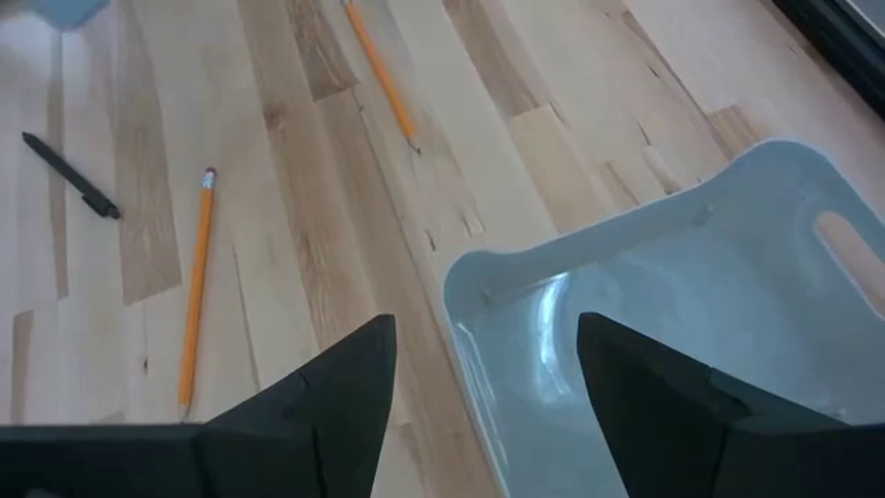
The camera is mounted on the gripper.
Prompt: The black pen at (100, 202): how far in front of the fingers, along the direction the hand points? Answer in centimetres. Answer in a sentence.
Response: Looking down the gripper's axis, the fingertips are behind the black pen at (100, 202) by 24.9 cm.

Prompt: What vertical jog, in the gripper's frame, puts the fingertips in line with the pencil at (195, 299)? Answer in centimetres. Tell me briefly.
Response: It's 8.7 cm down.

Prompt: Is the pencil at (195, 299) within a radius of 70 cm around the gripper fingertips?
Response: yep

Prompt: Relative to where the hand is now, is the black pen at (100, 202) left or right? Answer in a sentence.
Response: For alignment with the black pen at (100, 202), the direction of travel is left.

